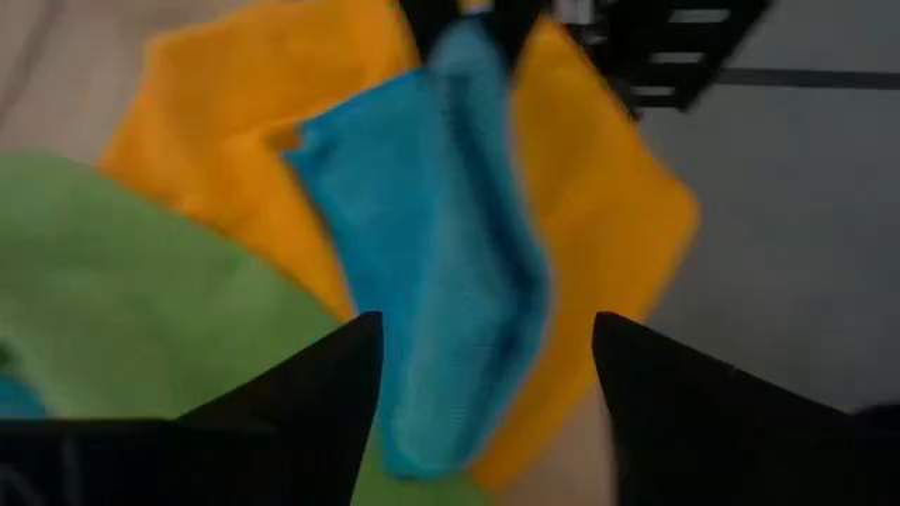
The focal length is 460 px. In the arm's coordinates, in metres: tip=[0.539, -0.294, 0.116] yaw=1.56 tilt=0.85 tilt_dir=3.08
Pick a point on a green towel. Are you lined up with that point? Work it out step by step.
Green towel: pixel (151, 316)
Going straight down, the gripper lands at: (473, 392)
Gap right in the picture ≈ -0.136 m
Gap up in the picture ≈ 0.035 m
Picture right, in the arm's axes = (cos(yaw), sin(yaw)) = (cos(1.56), sin(1.56)) = (0.011, 1.000)
Picture up, in the arm's axes = (-sin(yaw), cos(yaw)) = (-1.000, 0.011)
Move = gap right × picture right + gap up × picture up = -0.136 × (0.011, 1.000) + 0.035 × (-1.000, 0.011) = (-0.036, -0.136) m
Target = tip + move = (0.539, -0.294) + (-0.036, -0.136) = (0.503, -0.430) m
Length of the move = √((-0.036)² + (-0.136)²) = 0.141 m
Lined up (within 0.02 m)? 0.141 ≥ 0.02, so no
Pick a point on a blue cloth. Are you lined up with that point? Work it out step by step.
Blue cloth: pixel (401, 162)
Going straight down, the gripper lands at: (473, 392)
Gap right in the picture ≈ -0.033 m
Gap up in the picture ≈ 0.124 m
Picture right, in the arm's axes = (cos(yaw), sin(yaw)) = (cos(1.56), sin(1.56)) = (0.011, 1.000)
Picture up, in the arm's axes = (-sin(yaw), cos(yaw)) = (-1.000, 0.011)
Move = gap right × picture right + gap up × picture up = -0.033 × (0.011, 1.000) + 0.124 × (-1.000, 0.011) = (-0.124, -0.032) m
Target = tip + move = (0.539, -0.294) + (-0.124, -0.032) = (0.415, -0.326) m
Length of the move = √((-0.124)² + (-0.032)²) = 0.128 m
Lined up (within 0.02 m)? 0.128 ≥ 0.02, so no
